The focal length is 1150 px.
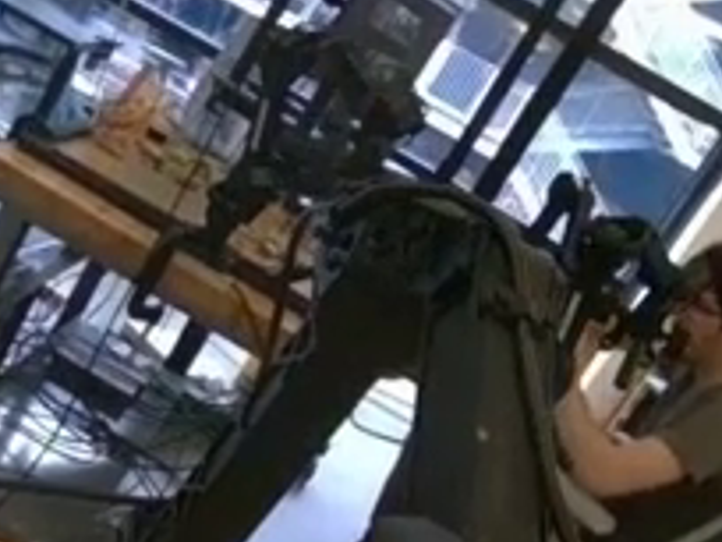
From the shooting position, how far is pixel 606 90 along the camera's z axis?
4746mm

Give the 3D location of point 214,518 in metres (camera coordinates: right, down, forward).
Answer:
(-0.080, 0.135, 0.615)

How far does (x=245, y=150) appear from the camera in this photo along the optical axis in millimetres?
2192

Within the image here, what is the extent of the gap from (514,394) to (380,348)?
11.6 centimetres

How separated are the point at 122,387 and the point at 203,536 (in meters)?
2.38

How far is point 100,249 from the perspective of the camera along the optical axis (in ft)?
6.09

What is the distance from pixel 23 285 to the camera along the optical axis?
256.8cm

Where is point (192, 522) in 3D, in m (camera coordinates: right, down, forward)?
(-0.092, 0.138, 0.616)

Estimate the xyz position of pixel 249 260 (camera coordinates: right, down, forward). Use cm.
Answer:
(-19.8, -1.7, 199.7)

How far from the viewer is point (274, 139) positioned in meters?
2.21

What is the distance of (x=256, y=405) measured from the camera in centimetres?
59.3

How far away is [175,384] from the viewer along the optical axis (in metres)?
3.08

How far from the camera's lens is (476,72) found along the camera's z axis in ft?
14.61

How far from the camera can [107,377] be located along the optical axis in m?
2.92
